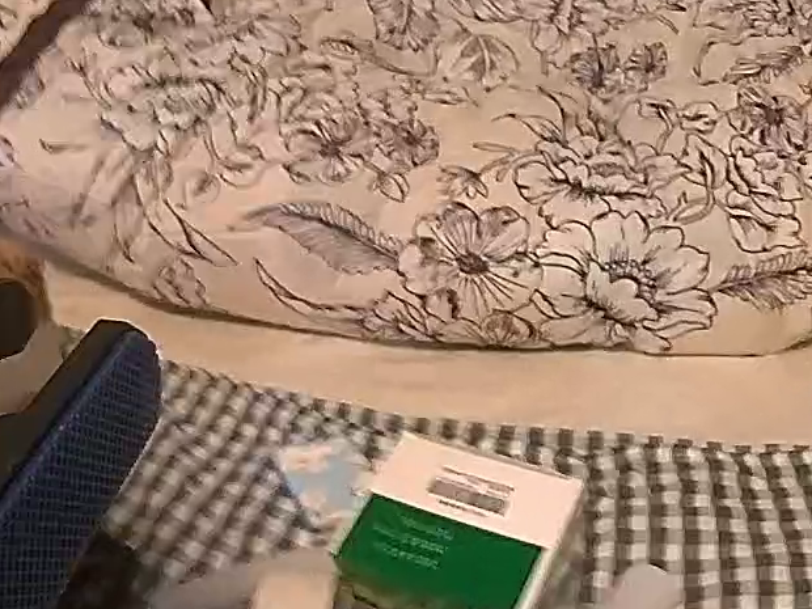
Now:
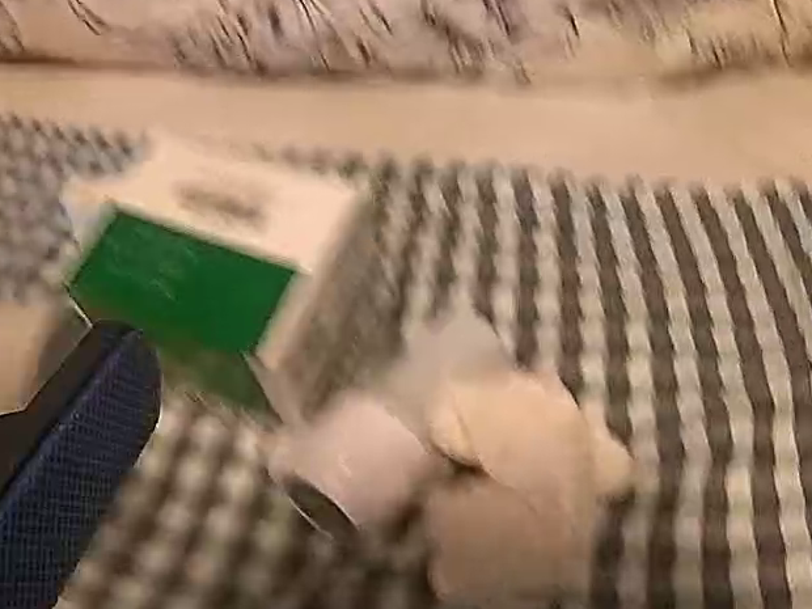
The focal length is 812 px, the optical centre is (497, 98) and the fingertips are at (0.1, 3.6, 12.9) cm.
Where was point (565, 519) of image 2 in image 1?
out of view
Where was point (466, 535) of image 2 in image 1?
out of view
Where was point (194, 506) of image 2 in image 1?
out of view
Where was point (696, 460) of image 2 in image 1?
out of view
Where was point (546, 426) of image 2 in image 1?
out of view
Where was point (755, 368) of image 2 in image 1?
out of view
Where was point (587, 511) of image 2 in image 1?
out of view
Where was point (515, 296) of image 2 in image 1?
[682, 547]
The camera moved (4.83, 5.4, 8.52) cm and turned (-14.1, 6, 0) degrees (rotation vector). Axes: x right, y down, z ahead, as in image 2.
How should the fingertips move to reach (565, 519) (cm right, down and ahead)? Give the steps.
In image 1: out of view, so can't triangulate
Estimated depth ≈ 21.2 cm
Right of the camera ≈ 2.0 cm
Down from the camera ≈ 12.2 cm
Offset = (right, down, depth) − fingertips = (2.0, 12.2, 21.2) − (0.1, 3.6, 12.9) = (1.9, 8.6, 8.3) cm
If I closed now, would that point be between the fingertips? no
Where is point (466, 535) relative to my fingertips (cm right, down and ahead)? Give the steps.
In image 1: out of view, so can't triangulate
Estimated depth ≈ 21.2 cm
Right of the camera ≈ -0.9 cm
Down from the camera ≈ 12.7 cm
Offset = (right, down, depth) − fingertips = (-0.9, 12.7, 21.2) − (0.1, 3.6, 12.9) = (-1.0, 9.1, 8.3) cm
If I closed now, would that point be between the fingertips? no
